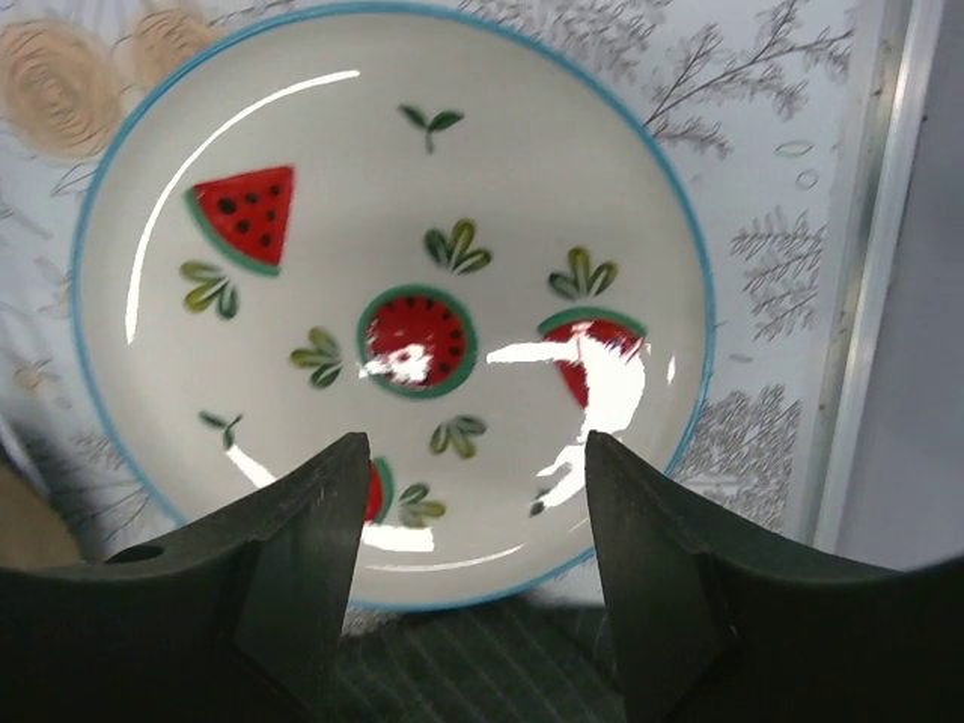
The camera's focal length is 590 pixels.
Operator: What direction, left or right, puts the gripper in line with the plate near (380,222)?
Robot: Left.
